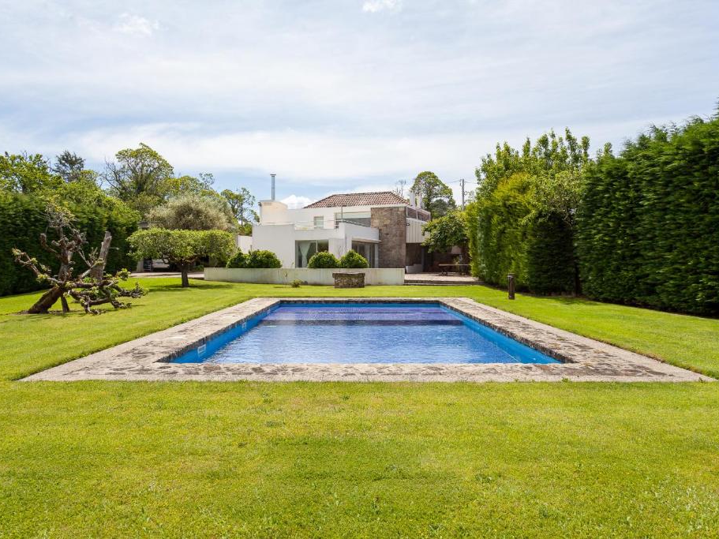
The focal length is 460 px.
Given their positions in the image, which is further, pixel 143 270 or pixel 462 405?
pixel 143 270

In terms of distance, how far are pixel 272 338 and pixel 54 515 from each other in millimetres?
8493

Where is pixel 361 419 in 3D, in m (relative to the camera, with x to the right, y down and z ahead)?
(0.01, 1.44, 4.45)

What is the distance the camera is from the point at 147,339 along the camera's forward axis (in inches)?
345

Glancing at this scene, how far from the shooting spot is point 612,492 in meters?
3.12

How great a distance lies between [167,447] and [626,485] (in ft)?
11.2

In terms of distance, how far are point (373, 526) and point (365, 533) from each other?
81 millimetres

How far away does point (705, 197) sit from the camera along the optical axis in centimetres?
1140

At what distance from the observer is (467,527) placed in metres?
2.71

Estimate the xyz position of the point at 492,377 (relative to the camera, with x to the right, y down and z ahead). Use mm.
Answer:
(1742, 1424, 6173)

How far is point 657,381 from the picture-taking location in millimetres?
5884

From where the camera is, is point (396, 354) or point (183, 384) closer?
point (183, 384)

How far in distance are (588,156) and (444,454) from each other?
80.4 feet

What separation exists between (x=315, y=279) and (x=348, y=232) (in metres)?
6.97

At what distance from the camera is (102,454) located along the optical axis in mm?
3589

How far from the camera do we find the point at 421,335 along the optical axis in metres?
11.8

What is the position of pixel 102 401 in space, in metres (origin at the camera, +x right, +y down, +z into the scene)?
(-2.79, 1.43, 4.96)

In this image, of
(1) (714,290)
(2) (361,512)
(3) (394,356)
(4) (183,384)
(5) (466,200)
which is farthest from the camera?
(5) (466,200)

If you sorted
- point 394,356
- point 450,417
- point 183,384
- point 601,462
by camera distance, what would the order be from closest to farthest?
point 601,462 < point 450,417 < point 183,384 < point 394,356

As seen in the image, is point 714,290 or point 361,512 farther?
point 714,290

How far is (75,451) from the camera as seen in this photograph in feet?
11.9

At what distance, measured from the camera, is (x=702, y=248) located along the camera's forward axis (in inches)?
448

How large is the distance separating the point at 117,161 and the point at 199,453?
179ft
